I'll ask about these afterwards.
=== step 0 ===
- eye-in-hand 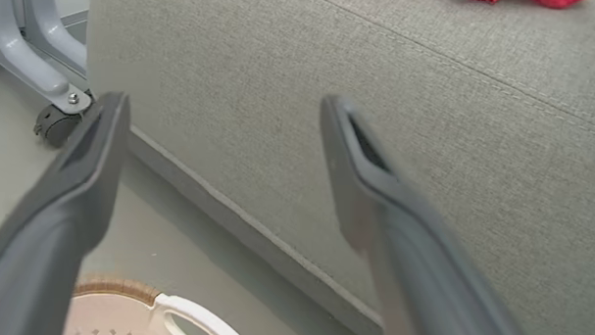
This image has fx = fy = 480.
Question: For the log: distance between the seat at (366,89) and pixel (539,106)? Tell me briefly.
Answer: Roughly 10.1 cm.

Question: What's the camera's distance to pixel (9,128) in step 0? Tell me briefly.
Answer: Around 60.0 cm.

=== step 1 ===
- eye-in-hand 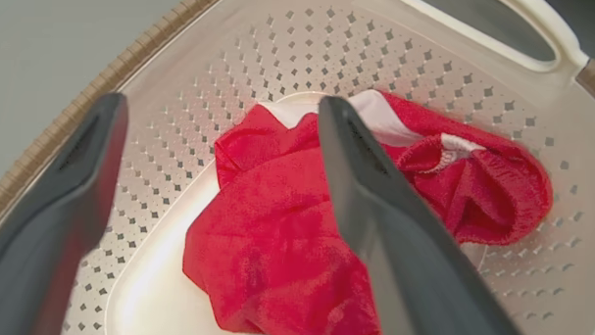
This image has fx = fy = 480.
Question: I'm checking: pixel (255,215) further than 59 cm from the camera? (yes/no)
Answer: no

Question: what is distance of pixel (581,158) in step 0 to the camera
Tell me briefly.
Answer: About 30.7 cm.

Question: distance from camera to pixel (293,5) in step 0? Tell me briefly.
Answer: Its depth is about 35.5 cm.

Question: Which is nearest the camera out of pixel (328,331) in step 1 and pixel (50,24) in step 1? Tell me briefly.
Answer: Pixel (328,331) in step 1 sits closer.

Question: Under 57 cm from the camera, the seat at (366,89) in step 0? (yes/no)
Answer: yes

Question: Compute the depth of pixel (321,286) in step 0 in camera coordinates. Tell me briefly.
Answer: It's 44.8 cm away.

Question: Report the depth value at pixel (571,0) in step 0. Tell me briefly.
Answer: It's roughly 35.0 cm from the lens.

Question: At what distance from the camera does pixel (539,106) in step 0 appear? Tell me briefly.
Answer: The camera is 31.2 cm from pixel (539,106) in step 0.

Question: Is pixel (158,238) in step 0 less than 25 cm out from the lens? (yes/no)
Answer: no

